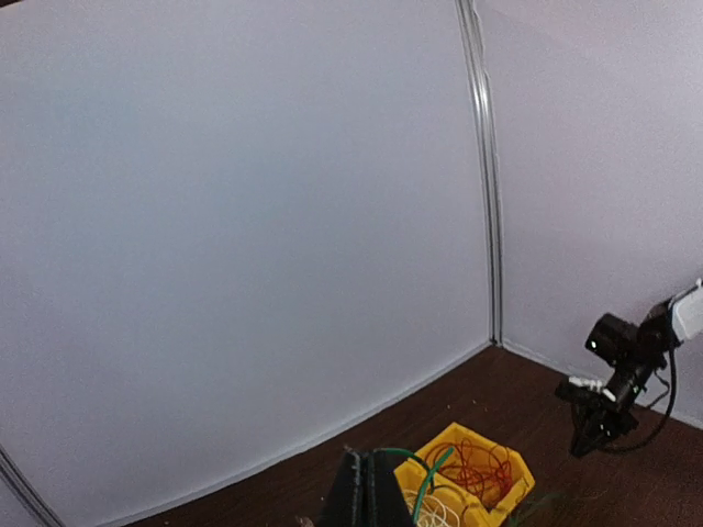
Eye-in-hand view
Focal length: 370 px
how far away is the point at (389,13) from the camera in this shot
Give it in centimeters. Around 64.9 centimeters.
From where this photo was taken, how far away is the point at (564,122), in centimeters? Around 66.5 centimeters.
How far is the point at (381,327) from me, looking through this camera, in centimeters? I'd say 79.4 centimeters.
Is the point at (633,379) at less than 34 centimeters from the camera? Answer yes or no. no
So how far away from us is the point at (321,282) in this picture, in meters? Estimated at 0.694 meters.
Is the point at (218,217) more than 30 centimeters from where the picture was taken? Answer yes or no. yes
